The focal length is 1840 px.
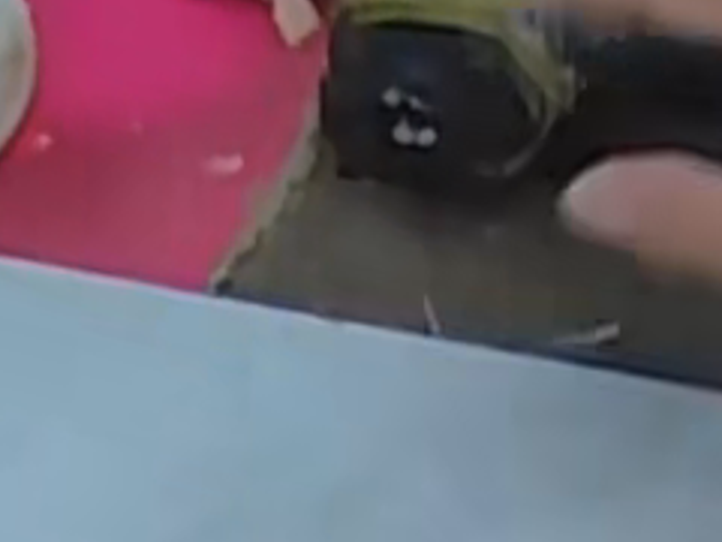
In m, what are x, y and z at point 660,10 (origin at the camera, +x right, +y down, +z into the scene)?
(0.068, -0.059, 0.415)

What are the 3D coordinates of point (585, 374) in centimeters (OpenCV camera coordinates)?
(5.7, 2.6, 47.2)

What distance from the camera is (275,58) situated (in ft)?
1.962

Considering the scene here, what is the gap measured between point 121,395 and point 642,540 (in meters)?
0.138

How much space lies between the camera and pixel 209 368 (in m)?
0.484

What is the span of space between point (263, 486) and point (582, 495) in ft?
0.255

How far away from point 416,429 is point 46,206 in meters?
0.159

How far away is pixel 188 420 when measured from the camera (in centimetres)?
47.3

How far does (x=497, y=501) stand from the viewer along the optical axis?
44.6cm

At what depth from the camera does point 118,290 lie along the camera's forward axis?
50.0cm

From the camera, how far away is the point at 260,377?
478 millimetres

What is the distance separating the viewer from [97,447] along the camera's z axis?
1.536 feet

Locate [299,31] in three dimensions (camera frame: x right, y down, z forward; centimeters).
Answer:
(-2.0, -7.7, 59.0)

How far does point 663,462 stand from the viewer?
0.454m

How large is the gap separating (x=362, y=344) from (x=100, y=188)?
116mm

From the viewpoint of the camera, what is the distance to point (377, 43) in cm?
49.8

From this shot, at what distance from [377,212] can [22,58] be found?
120 millimetres

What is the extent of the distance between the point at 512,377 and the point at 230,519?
0.264 ft
